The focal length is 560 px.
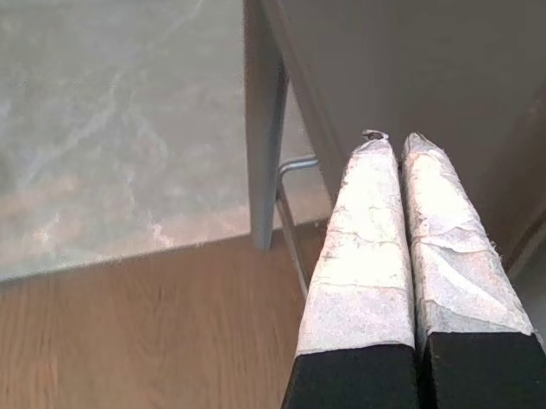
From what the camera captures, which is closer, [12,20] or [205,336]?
[205,336]

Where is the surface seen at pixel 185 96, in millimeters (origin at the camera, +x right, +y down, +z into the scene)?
(-159, -205, 1072)

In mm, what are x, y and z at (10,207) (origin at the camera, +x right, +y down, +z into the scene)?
(-405, 3, 934)

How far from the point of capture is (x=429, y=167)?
0.390 ft

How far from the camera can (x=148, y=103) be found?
1059 mm

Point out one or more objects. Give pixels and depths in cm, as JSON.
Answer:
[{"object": "wood floor", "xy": [53, 375], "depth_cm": 79.6}]

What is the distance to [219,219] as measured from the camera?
0.93 metres

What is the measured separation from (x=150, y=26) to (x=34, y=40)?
0.22 meters

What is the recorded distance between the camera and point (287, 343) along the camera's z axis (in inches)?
32.56

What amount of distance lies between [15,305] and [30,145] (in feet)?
0.96

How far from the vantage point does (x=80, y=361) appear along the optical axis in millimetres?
807

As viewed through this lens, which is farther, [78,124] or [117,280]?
[78,124]

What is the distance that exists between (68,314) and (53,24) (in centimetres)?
62.7

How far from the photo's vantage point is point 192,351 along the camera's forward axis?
815 millimetres

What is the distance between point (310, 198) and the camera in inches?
37.65

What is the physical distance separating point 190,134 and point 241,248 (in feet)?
0.81

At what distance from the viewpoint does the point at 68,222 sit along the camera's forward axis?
92.1cm

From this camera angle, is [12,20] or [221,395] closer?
[221,395]
